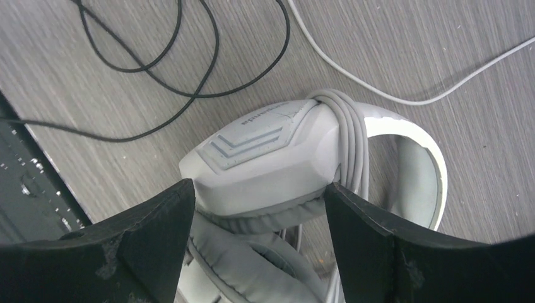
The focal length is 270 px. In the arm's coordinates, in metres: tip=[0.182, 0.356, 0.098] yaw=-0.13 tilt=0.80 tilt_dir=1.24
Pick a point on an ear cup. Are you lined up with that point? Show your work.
Ear cup: pixel (417, 196)
Going straight down, the gripper lands at: (258, 187)
Offset right in the image ~ 0.137 m
Offset up in the image ~ -0.021 m
Image right, in the arm's axes = (cos(yaw), sin(yaw)) = (cos(-0.13), sin(-0.13)) = (0.992, -0.130)
Image up, in the arm's axes = (-sin(yaw), cos(yaw)) = (0.130, 0.992)
Move = offset right * image right + offset up * image up = 0.137 * (0.992, -0.130) + (-0.021) * (0.130, 0.992) = (0.133, -0.039) m
Target = tip + move = (0.182, 0.356) + (0.133, -0.039) = (0.315, 0.317) m
Length of the move = sqrt(0.133**2 + (-0.039)**2) = 0.139 m
Lined up (within 0.02 m)? 0.139 >= 0.02, so no
